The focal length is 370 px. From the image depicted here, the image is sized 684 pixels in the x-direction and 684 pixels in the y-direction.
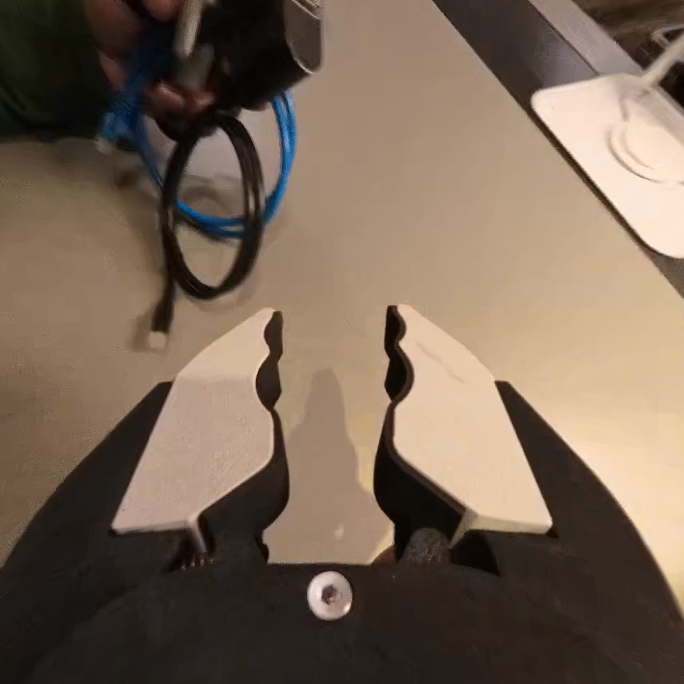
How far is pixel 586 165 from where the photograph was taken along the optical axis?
37.7 centimetres

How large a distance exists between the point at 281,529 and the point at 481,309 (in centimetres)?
22.0

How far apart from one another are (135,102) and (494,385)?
311 mm

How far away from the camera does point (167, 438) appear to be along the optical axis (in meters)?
0.077

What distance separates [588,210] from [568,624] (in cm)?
40.7

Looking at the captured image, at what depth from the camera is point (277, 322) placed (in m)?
0.120

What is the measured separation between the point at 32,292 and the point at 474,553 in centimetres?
33.5

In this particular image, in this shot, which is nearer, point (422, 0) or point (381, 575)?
point (381, 575)

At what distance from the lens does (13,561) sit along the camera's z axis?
57 millimetres

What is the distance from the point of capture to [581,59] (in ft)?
1.479

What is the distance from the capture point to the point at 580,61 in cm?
44.9

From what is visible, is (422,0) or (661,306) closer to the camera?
(661,306)

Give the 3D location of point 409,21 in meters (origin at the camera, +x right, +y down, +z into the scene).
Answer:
(0.080, -0.386, 0.447)

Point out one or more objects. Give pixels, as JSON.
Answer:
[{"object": "black cord", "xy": [211, 228]}, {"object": "blue cord", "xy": [289, 157]}]

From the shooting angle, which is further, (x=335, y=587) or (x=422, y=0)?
(x=422, y=0)

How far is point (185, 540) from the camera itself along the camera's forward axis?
0.203 ft

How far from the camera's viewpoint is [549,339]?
0.302 metres

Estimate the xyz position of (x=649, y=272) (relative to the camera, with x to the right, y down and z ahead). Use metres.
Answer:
(0.275, -0.061, 0.338)
